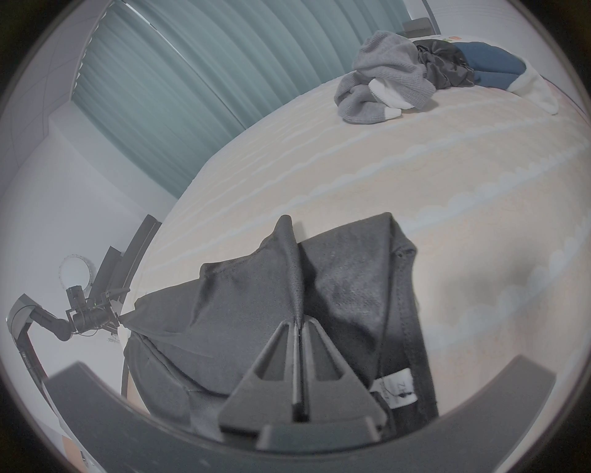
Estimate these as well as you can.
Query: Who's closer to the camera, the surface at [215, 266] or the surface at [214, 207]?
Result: surface at [215, 266]
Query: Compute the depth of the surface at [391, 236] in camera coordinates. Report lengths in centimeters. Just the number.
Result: 10
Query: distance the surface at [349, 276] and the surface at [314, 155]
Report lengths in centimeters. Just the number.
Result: 19
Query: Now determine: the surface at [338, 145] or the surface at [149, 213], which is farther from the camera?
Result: surface at [149, 213]
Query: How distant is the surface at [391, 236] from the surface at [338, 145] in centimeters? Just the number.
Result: 17
